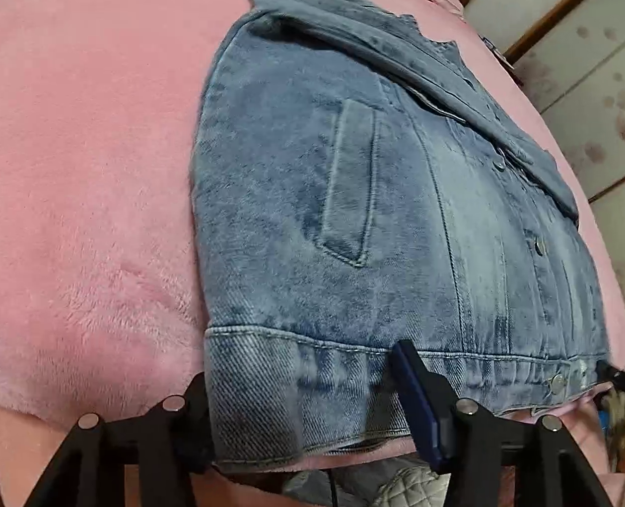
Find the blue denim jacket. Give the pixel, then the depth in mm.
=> (368, 210), 141 mm
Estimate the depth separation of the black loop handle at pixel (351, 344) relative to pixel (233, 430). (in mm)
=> Not in the image
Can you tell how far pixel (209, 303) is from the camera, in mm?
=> 83
